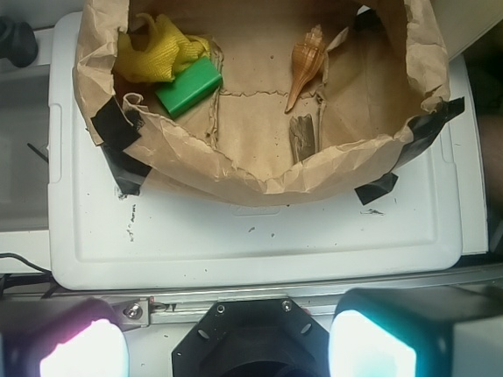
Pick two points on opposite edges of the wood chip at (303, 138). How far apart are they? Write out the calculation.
True size ~ 2.3 cm
Edge pixels: (289, 140), (313, 137)
Size in the image = sqrt((313 - 289)**2 + (140 - 137)**2) = 24 px
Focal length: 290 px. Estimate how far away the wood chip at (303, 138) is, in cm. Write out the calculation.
Distance = focal length * true size / size in the image = 290 * 2.3 / 24 = 27.8 cm
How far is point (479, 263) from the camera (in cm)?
27.7
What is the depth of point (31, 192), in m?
0.300
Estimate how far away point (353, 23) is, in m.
0.275
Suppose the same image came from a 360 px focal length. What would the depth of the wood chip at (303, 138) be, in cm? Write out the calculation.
Distance = focal length * true size / size in the image = 360 * 2.3 / 24 = 34.5 cm
